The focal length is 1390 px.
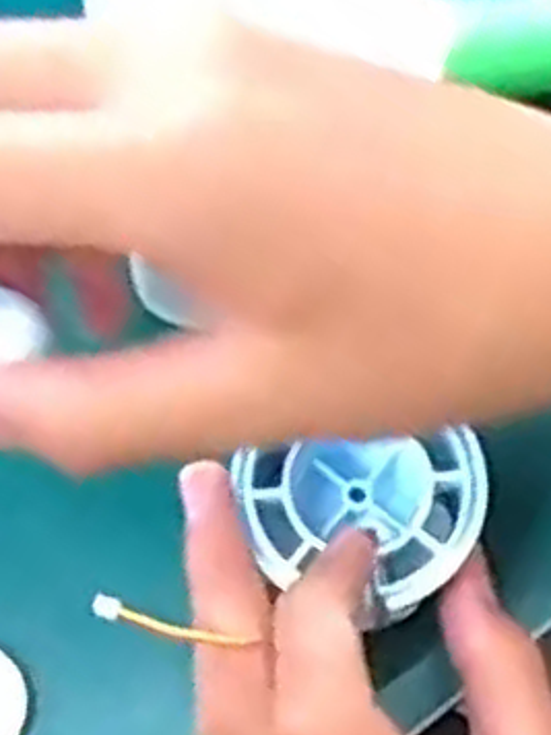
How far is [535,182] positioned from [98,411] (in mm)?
86

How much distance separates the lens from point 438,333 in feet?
0.783

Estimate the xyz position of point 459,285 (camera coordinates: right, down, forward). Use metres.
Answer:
(0.031, -0.014, 0.237)

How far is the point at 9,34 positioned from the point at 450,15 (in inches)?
5.63

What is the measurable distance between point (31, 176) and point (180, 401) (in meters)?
0.046

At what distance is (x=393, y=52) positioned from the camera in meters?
0.358

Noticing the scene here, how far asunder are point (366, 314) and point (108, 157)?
0.161ft

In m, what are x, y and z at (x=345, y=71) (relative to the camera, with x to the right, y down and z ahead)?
(0.012, -0.050, 0.241)

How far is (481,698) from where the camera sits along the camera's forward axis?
0.304 m

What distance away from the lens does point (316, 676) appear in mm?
267

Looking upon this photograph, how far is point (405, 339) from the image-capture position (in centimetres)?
23.9

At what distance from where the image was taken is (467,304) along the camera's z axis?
0.238 metres

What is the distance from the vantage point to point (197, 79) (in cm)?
23.2

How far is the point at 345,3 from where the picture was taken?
1.171ft

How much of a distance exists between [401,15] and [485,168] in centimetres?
12.9

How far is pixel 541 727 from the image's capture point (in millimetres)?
301

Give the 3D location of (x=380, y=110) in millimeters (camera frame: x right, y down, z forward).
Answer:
(18, -43, 238)
